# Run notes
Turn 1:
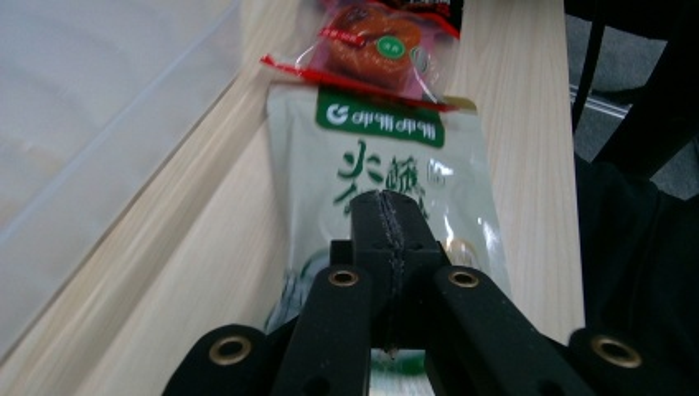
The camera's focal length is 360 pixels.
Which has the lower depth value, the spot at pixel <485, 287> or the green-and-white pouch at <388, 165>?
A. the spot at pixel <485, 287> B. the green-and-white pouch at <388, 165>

A. the spot at pixel <485, 287>

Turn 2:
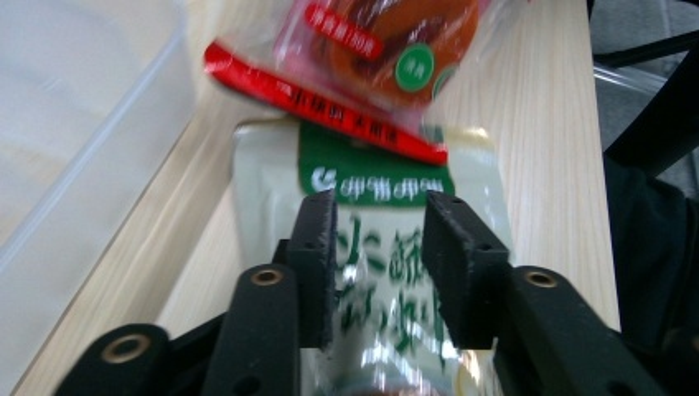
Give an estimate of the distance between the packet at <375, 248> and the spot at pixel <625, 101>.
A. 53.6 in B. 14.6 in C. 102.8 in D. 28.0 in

A. 53.6 in

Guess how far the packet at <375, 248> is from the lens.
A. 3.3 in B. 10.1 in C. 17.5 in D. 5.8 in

D. 5.8 in

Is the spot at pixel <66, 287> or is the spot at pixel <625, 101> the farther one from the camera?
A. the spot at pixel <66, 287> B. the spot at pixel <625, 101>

B. the spot at pixel <625, 101>

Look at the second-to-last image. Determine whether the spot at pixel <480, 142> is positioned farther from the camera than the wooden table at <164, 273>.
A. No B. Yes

B. Yes

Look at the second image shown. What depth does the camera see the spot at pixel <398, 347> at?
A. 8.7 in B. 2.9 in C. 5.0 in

C. 5.0 in

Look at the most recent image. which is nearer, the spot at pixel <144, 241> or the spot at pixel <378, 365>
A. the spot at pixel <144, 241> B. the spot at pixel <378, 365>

B. the spot at pixel <378, 365>

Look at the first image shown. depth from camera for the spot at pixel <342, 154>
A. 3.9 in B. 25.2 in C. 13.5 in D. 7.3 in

D. 7.3 in

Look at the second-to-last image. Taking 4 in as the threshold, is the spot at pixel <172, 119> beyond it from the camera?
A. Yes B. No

A. Yes

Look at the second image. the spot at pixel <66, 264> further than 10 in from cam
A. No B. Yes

A. No

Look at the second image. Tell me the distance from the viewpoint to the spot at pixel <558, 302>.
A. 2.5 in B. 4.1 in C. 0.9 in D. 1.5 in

A. 2.5 in

